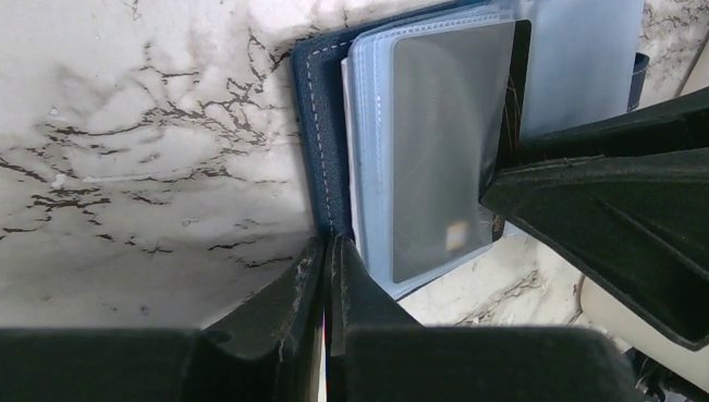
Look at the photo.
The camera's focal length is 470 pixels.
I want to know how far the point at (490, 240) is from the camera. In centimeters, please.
Approximately 19.0 cm.
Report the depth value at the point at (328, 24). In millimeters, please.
Approximately 126 mm.
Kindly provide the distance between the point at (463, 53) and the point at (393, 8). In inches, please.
Approximately 1.0 in.
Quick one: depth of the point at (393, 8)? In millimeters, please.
Approximately 137 mm.
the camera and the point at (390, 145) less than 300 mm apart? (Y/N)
Y.
